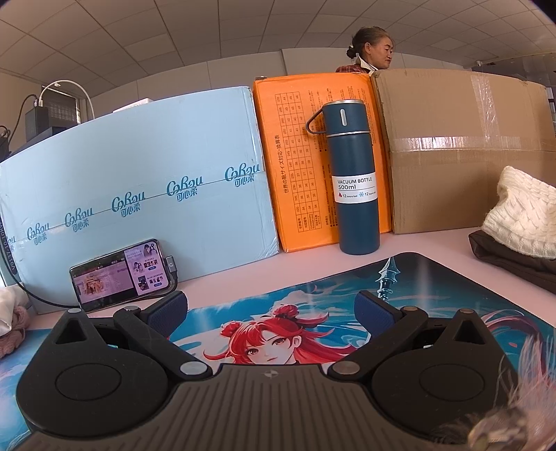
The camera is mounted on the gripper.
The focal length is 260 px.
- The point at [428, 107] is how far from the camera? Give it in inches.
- I'd say 12.7 inches.
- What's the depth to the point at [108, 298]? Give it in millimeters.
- About 328 millimeters.
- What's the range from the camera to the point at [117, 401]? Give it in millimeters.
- That's 40 millimeters.
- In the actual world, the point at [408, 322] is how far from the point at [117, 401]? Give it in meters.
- The distance is about 0.085 meters.
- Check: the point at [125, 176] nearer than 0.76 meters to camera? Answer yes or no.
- yes
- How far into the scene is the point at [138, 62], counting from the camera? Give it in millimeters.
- It's 2729 millimeters away.
